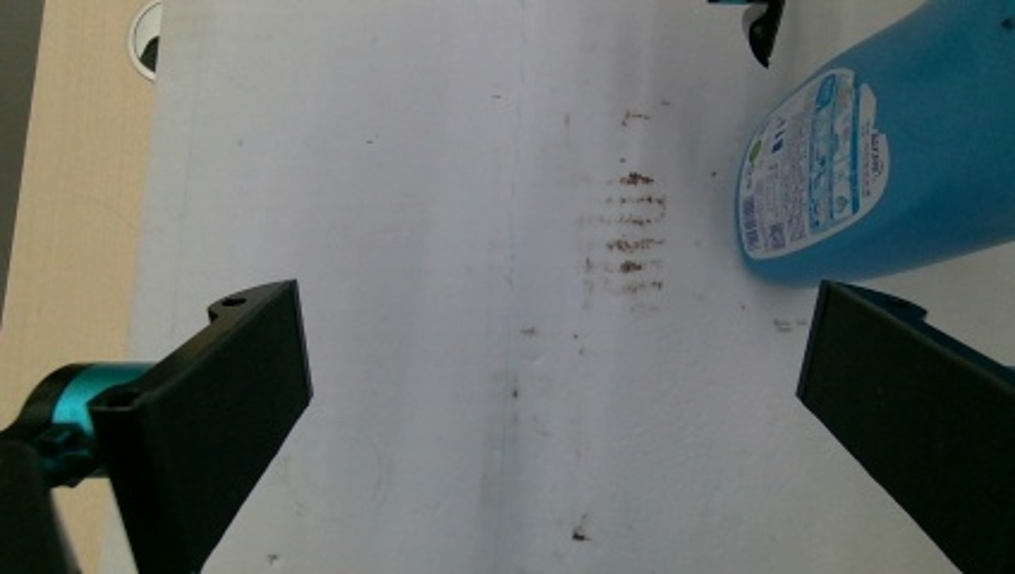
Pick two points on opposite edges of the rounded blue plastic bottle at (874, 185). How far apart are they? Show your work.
Actual span ≈ 8.1 cm
Edges: (874, 37), (874, 273)
Span in the image = 273 - 37 = 236 px
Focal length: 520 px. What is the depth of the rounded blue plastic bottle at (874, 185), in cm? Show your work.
Distance from the camera = focal length * actual span / span in the image = 520 * 8.1 / 236 = 17.8 cm
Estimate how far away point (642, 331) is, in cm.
26.2
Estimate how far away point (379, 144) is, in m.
0.28
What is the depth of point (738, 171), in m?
0.27
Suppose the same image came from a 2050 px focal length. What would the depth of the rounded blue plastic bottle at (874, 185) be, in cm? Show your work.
Distance from the camera = focal length * actual span / span in the image = 2050 * 8.1 / 236 = 70.4 cm
